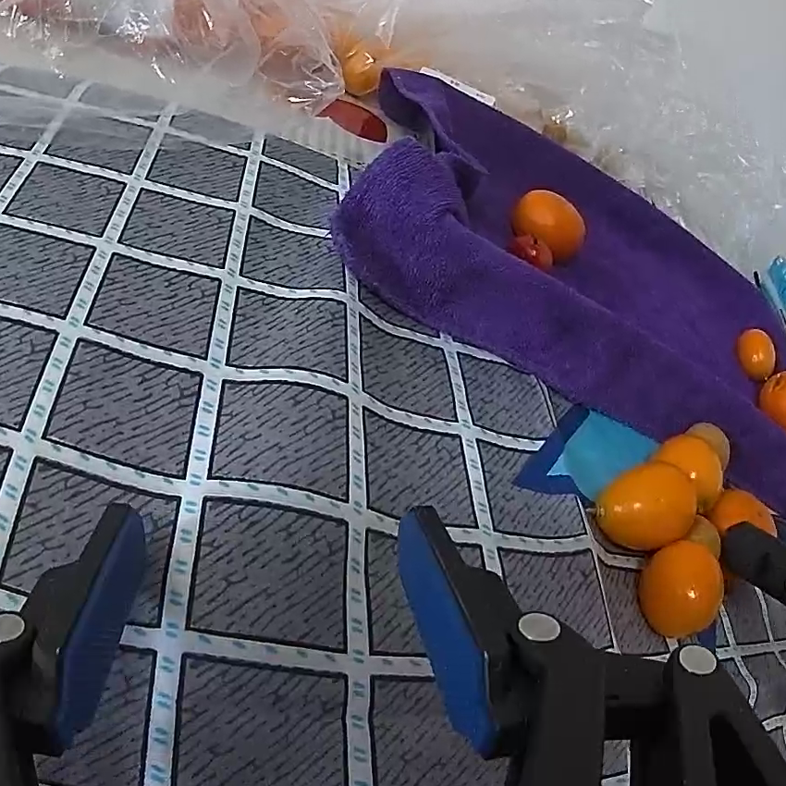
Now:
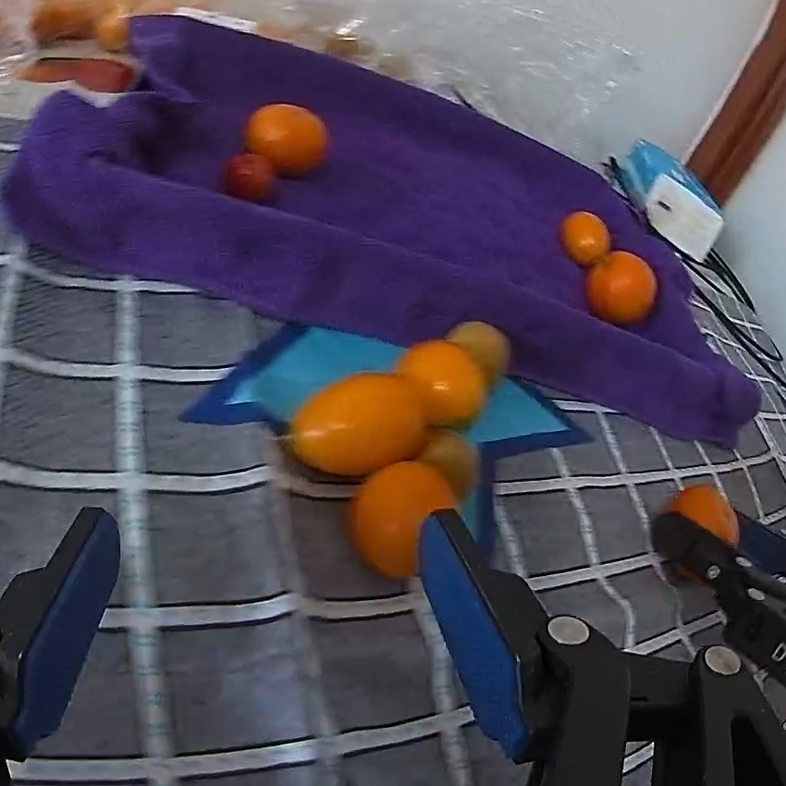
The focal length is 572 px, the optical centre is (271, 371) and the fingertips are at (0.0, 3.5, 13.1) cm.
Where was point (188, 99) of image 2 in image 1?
[481, 169]
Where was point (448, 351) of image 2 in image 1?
[699, 447]
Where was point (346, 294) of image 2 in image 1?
[626, 384]
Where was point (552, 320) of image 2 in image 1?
[757, 427]
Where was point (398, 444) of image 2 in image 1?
[680, 525]
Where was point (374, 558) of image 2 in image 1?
[659, 621]
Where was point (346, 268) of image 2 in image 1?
[632, 360]
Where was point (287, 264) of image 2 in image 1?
[589, 349]
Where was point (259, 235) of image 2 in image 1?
[575, 319]
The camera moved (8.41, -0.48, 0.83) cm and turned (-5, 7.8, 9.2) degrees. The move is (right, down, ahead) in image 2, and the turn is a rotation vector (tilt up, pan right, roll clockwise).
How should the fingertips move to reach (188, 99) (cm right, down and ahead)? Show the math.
Match in image 1: (481, 169)
Lens distortion: too large to triangulate
Depth ≈ 23.2 cm
Right of the camera ≈ -3.7 cm
Down from the camera ≈ -12.1 cm
From the fingertips = (right, down, depth) − fingertips = (-3.7, -12.1, 23.2) − (0.0, 3.5, 13.1) = (-3.7, -15.6, 10.1) cm
Between the fingers? no
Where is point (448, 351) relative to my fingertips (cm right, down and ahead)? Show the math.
Match in image 1: (699, 447)
Lens distortion: too large to triangulate
Depth ≈ 18.6 cm
Right of the camera ≈ 6.0 cm
Down from the camera ≈ -0.7 cm
From the fingertips = (right, down, depth) − fingertips = (6.0, -0.7, 18.6) − (0.0, 3.5, 13.1) = (6.0, -4.2, 5.5) cm
Between the fingers? no
